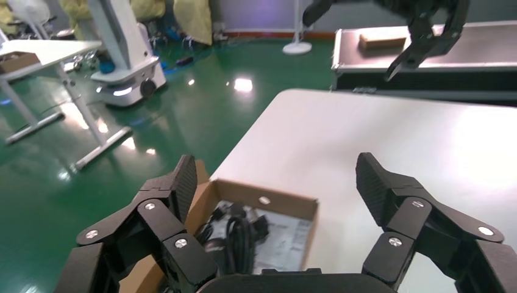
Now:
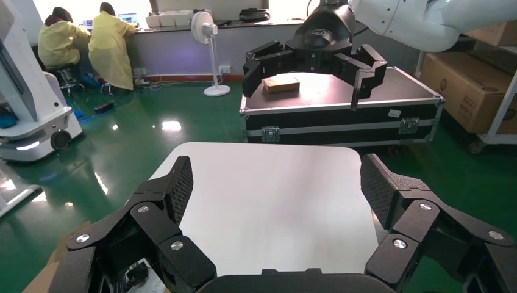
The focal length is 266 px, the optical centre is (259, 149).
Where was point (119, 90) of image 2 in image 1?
[198, 44]
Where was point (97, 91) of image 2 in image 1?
[178, 45]
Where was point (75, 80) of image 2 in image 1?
[160, 33]
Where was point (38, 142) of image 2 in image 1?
[130, 88]
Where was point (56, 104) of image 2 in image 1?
[145, 54]
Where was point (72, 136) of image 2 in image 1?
[157, 86]
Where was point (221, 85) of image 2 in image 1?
[301, 43]
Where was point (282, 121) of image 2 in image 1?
[380, 81]
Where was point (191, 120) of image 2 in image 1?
[268, 78]
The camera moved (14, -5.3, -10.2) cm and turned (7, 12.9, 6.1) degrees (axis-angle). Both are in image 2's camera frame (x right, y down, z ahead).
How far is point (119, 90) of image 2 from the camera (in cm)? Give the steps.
In image 1: (198, 44)
Lens distortion: small
With the camera's turn undone = (198, 44) rotated by (-7, -12.9, -6.1) degrees = (124, 83)
Shift in y = 83 - 90 = -7 px, too small to triangulate
Estimated depth ≈ 344.1 cm
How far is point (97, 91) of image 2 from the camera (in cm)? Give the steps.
In image 1: (178, 45)
Lens distortion: small
With the camera's turn undone = (178, 45) rotated by (-7, -12.9, -6.1) degrees = (101, 85)
Shift in y = 85 - 91 = -6 px, too small to triangulate
Estimated depth ≈ 342.9 cm
